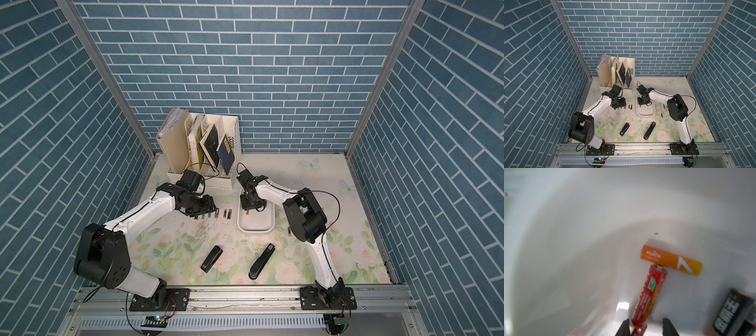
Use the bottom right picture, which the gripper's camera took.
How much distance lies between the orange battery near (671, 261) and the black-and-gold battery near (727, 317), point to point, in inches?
They're about 2.3in apart.
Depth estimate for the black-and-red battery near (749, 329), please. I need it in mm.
Somewhere near 82mm.
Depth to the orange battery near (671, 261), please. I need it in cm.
About 8.2cm.
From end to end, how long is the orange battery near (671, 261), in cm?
close to 4.8cm
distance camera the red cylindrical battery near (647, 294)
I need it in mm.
About 85mm.
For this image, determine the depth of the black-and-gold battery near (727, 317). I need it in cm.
Its depth is about 8.3cm.
